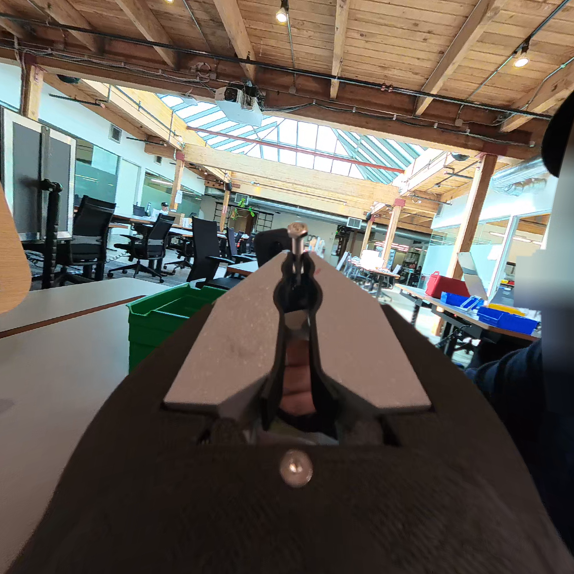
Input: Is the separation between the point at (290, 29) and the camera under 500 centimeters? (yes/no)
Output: Yes.
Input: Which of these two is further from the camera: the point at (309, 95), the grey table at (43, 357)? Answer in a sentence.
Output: Of the pair the point at (309, 95) and the grey table at (43, 357), the one farther out is the point at (309, 95).
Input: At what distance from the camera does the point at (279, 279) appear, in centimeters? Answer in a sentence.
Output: The point at (279, 279) has a depth from the camera of 10.9 centimeters.
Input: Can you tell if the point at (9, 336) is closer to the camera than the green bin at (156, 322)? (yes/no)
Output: No.
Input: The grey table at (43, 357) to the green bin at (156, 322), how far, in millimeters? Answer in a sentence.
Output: The estimated distance from the green bin at (156, 322) to the grey table at (43, 357) is 175 millimeters.
